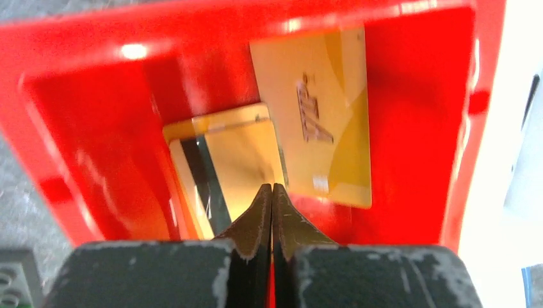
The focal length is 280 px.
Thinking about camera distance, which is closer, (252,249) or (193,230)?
(252,249)

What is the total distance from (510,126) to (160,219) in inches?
8.26

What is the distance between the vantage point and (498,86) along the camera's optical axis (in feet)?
0.512

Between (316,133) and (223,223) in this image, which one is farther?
(223,223)

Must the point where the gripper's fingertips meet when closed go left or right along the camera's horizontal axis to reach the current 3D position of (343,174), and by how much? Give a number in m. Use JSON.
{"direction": "right", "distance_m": 0.035}

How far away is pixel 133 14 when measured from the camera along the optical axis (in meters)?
0.060

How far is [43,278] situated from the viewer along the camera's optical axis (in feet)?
0.542

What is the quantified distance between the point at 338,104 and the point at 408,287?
0.100 metres

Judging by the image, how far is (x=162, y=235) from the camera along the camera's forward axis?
0.421ft

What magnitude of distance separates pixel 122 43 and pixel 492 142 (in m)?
0.207

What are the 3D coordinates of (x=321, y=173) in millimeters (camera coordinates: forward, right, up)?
(142, 23, -10)

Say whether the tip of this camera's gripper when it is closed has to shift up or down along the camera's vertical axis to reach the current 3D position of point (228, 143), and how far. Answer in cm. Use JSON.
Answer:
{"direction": "up", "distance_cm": 2.4}

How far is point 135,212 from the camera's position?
10.7 centimetres

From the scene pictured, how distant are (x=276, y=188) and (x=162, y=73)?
0.076 m

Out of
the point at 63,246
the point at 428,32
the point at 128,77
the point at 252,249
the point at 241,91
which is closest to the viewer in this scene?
the point at 252,249

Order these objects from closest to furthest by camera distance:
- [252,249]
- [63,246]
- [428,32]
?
[252,249]
[428,32]
[63,246]

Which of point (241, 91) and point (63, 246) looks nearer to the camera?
point (241, 91)

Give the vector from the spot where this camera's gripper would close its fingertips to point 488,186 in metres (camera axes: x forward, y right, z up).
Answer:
(0.043, 0.151, -0.004)

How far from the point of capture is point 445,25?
83mm

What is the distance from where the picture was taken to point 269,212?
10.4 centimetres

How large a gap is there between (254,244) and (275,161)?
7.9 centimetres

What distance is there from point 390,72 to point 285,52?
45 millimetres

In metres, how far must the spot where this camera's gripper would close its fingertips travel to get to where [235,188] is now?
0.020

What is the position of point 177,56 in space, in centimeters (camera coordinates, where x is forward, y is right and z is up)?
(12.6, -4.5, 4.5)

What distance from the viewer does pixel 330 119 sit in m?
0.127

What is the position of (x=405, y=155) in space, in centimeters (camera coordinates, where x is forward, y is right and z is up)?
(11.5, 5.4, 0.0)

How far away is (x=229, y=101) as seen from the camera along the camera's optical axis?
0.138m
